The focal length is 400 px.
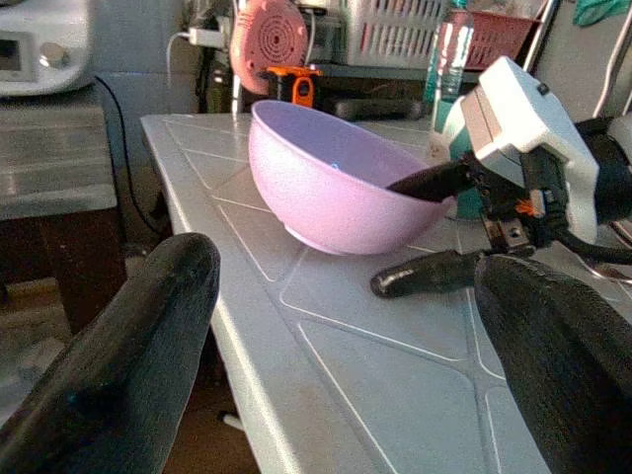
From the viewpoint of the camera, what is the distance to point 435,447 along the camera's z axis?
0.480 feet

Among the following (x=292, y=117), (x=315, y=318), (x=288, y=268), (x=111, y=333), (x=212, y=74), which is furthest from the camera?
(x=212, y=74)

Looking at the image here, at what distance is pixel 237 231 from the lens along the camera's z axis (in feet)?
0.963

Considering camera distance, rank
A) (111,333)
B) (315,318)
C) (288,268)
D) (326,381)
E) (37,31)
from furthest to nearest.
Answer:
(37,31)
(288,268)
(315,318)
(326,381)
(111,333)

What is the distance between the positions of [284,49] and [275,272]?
508mm

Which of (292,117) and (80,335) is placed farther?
(292,117)

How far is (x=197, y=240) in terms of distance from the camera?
92mm

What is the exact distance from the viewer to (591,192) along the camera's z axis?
0.172 metres

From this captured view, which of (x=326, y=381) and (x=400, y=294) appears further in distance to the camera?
(x=400, y=294)

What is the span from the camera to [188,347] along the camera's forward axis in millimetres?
79

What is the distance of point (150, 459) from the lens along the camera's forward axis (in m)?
0.065

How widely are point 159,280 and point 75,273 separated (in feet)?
1.180

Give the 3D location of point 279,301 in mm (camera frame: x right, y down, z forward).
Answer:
(-22, 36, 221)

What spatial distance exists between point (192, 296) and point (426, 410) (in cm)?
12.2

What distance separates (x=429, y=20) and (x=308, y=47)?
10.64 inches

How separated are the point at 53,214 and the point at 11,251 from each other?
50 millimetres

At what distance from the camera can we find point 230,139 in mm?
526

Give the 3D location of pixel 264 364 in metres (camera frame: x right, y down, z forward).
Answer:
(-0.025, 0.058, 0.180)

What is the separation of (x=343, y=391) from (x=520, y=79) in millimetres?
152

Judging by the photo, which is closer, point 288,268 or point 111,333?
point 111,333

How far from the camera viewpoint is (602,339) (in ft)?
0.205

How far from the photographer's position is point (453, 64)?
761 millimetres

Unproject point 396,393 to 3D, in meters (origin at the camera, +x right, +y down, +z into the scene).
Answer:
(0.033, 0.067, 0.169)
